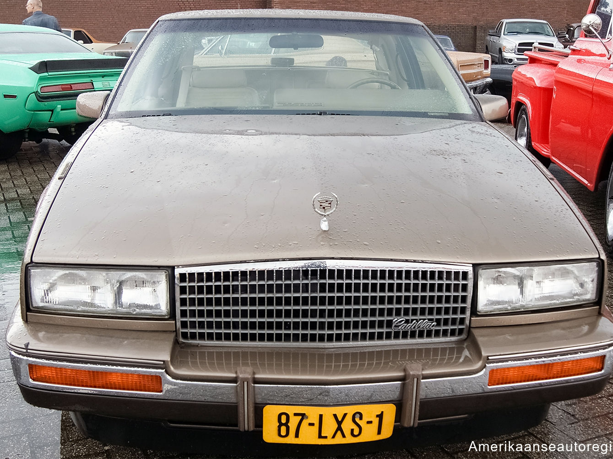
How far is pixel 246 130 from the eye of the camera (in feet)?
8.64

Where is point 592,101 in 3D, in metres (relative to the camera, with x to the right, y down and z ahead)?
(1.94, -0.87, 4.32)

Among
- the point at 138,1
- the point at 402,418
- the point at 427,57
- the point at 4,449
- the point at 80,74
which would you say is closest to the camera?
the point at 402,418

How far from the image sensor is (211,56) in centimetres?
331

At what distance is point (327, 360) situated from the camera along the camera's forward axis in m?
1.80

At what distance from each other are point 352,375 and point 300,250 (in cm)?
37

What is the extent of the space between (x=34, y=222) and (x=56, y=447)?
823 millimetres

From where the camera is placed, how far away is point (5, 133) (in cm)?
697

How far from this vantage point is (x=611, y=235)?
425 centimetres

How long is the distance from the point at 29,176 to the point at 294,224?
548 centimetres

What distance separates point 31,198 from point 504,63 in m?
17.7

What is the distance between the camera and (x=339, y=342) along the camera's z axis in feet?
6.05

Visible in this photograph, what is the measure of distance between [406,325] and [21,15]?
89.6 ft

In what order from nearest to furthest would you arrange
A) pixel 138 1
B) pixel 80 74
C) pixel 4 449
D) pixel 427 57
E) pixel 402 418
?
pixel 402 418
pixel 4 449
pixel 427 57
pixel 80 74
pixel 138 1

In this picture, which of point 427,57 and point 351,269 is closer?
point 351,269

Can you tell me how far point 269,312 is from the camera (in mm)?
1813

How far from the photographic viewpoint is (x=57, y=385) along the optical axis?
1.81 m

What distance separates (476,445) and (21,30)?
7.41 m

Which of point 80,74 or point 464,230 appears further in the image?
point 80,74

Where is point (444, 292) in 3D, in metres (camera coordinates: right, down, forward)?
(0.40, 0.18, 1.84)

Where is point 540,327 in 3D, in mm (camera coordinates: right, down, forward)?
(706, 296, 1921)

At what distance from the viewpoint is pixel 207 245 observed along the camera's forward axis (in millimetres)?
1823
